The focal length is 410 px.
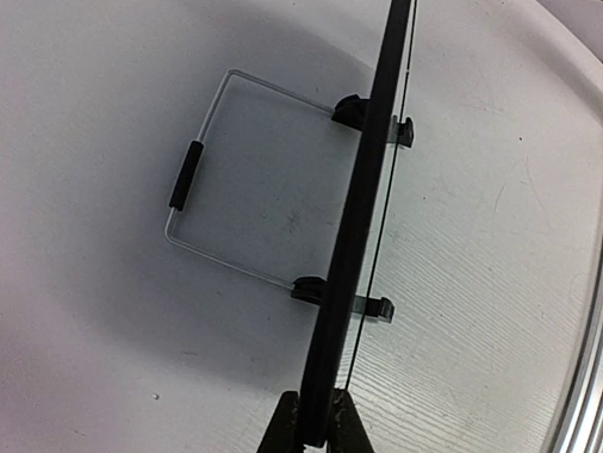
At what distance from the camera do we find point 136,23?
12.72 inches

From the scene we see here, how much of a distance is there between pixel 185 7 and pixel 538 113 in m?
0.427

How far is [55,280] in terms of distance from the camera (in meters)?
0.246

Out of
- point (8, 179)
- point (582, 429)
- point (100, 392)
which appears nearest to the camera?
point (100, 392)

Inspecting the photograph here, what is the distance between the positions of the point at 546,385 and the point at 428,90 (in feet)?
1.053

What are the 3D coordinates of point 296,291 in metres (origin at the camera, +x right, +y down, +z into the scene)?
(-0.004, 0.046, 0.286)

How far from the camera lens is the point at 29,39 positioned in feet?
0.952

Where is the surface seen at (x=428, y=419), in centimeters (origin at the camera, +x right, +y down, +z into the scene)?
(9.7, 15.3, 28.4)

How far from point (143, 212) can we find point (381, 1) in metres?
0.356

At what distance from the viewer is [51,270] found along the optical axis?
0.247 m

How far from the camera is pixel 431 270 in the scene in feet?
1.066

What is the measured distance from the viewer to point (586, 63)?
52.9cm

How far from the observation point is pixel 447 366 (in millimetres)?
302

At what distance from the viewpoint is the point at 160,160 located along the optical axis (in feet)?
0.958

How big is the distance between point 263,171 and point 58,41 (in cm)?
23.0

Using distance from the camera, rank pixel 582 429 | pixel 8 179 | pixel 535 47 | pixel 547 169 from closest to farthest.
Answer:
pixel 8 179
pixel 582 429
pixel 547 169
pixel 535 47

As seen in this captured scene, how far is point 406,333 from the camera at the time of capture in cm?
30.2

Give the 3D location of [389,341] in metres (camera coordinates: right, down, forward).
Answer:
(0.066, 0.088, 0.296)

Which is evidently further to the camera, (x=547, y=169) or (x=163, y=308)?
(x=547, y=169)

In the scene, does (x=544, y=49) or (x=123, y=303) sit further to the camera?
(x=544, y=49)

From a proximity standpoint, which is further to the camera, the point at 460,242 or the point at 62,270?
the point at 460,242

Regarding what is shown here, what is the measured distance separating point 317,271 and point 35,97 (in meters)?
0.274

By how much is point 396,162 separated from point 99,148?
0.814 ft
